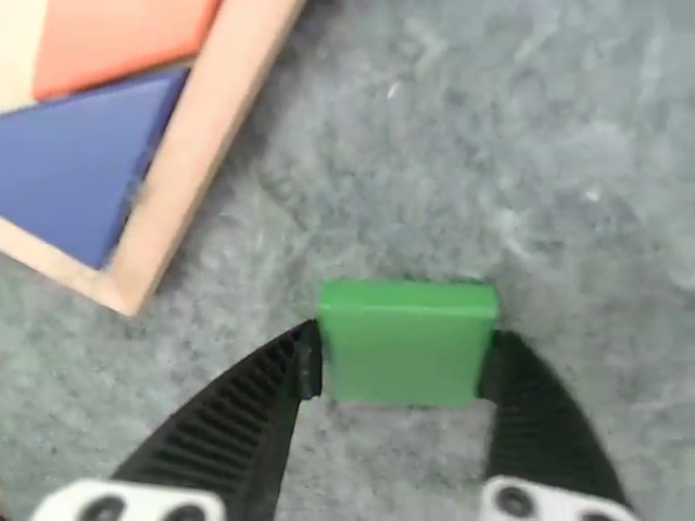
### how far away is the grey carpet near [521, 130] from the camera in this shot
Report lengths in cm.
Estimated at 9.8 centimeters.

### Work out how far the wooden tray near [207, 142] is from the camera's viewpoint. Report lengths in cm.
10.1 centimeters, roughly.

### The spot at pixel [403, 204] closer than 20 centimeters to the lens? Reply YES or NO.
YES

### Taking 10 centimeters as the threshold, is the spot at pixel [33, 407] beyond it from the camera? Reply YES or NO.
YES

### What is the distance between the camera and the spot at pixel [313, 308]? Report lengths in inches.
The camera is 4.9 inches from the spot at pixel [313, 308].

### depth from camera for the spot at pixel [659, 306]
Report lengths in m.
I'd say 0.116 meters.

